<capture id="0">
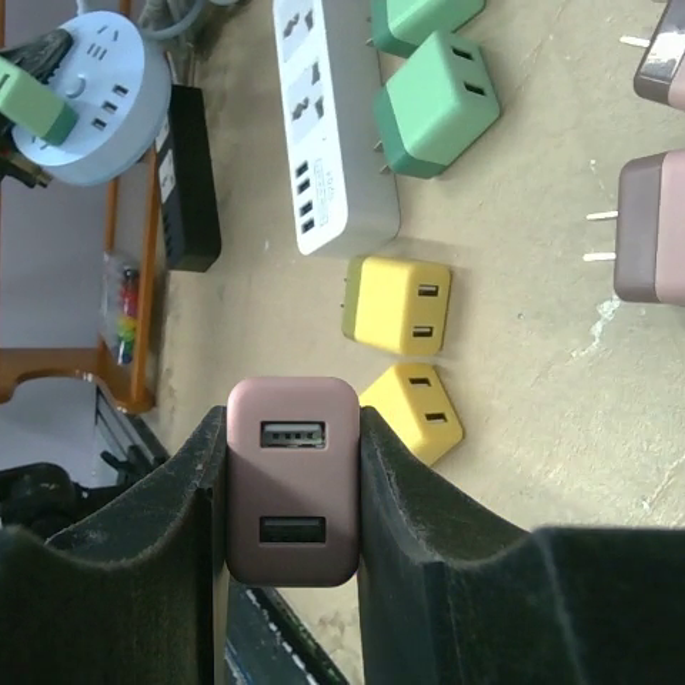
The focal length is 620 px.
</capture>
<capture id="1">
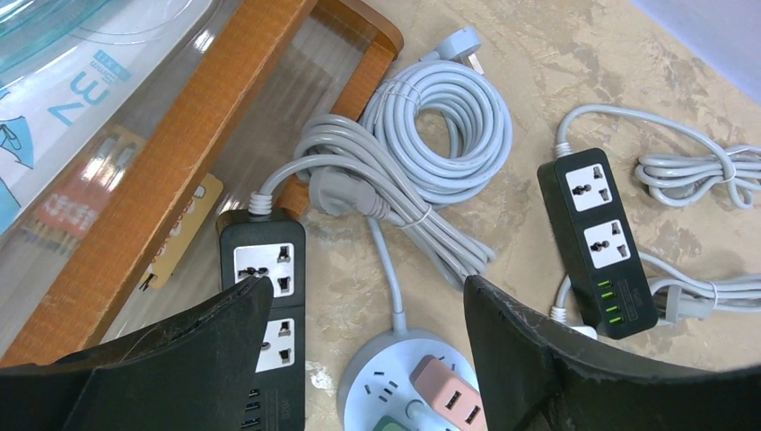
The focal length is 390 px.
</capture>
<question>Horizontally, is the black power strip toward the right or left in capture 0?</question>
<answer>left</answer>
